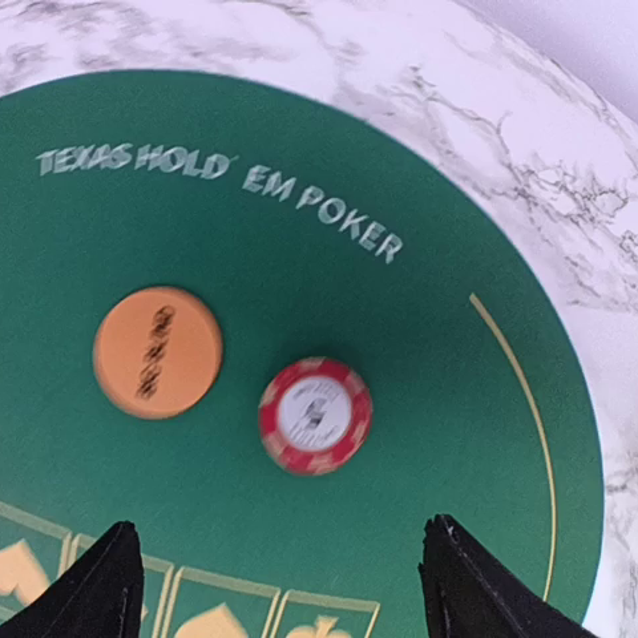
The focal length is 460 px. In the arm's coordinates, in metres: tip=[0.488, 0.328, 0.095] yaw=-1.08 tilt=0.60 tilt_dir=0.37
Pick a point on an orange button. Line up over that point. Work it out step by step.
Orange button: pixel (158, 342)
Where the gripper would land: (265, 476)
Error right in the picture ≈ -0.041 m
Error up in the picture ≈ 0.053 m
Picture right, in the arm's axes = (cos(yaw), sin(yaw)) = (cos(-1.08), sin(-1.08)) = (0.471, -0.882)
Picture up, in the arm's axes = (-sin(yaw), cos(yaw)) = (0.882, 0.471)
Move = error right × picture right + error up × picture up = -0.041 × (0.471, -0.882) + 0.053 × (0.882, 0.471) = (0.027, 0.061) m
Target = tip + move = (0.488, 0.328) + (0.027, 0.061) = (0.515, 0.389) m
Length of the move = √(0.027² + 0.061²) = 0.067 m
Lined up to begin with (within 0.02 m)? 0.067 ≥ 0.02, so no
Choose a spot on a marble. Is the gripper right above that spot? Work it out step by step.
Marble: pixel (610, 222)
Where the gripper would land: (265, 476)
Error right in the picture ≈ 0.192 m
Error up in the picture ≈ 0.116 m
Picture right, in the arm's axes = (cos(yaw), sin(yaw)) = (cos(-1.08), sin(-1.08)) = (0.471, -0.882)
Picture up, in the arm's axes = (-sin(yaw), cos(yaw)) = (0.882, 0.471)
Move = error right × picture right + error up × picture up = 0.192 × (0.471, -0.882) + 0.116 × (0.882, 0.471) = (0.193, -0.115) m
Target = tip + move = (0.488, 0.328) + (0.193, -0.115) = (0.681, 0.213) m
Length of the move = √(0.193² + (-0.115)²) = 0.225 m
Lined up (within 0.02 m)? 0.225 ≥ 0.02, so no
